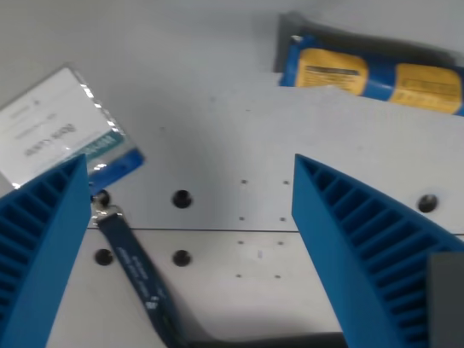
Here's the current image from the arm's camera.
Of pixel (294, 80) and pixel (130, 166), pixel (294, 80) is higher.
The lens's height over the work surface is 0.395 metres.
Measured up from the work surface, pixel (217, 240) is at 0.000 metres.
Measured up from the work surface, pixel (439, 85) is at 0.030 metres.
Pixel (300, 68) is 0.029 metres above the work surface.
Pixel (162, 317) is 0.016 metres above the work surface.
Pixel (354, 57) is 0.025 metres above the work surface.
